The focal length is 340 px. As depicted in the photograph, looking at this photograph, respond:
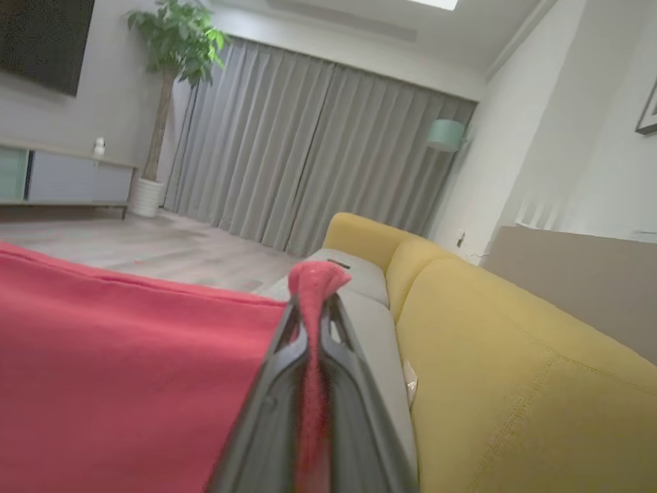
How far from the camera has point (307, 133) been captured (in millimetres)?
3802

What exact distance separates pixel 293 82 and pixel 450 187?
6.606 ft

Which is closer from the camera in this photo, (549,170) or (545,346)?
(545,346)

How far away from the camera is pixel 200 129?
155.65 inches

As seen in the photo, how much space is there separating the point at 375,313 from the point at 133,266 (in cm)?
149.0

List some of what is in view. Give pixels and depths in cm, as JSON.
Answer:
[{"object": "long grey pleated curtains", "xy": [317, 157], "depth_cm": 381.7}]

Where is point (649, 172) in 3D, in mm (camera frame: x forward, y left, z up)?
(1251, -1156, 268)

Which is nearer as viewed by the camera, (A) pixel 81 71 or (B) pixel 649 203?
(B) pixel 649 203

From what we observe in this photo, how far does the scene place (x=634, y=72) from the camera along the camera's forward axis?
155.3cm

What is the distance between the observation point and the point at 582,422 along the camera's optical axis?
47.0 centimetres

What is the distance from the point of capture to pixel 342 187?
3.813 m

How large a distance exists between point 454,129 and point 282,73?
1955 mm

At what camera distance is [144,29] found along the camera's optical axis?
2.899 meters

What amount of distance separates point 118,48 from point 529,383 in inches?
140.79

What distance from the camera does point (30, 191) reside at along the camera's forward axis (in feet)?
6.624

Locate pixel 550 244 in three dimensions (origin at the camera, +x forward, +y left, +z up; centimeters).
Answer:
(119.8, -76.7, 0.5)

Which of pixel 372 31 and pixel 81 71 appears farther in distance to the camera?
pixel 372 31

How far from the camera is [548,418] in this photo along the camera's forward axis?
1.575 feet
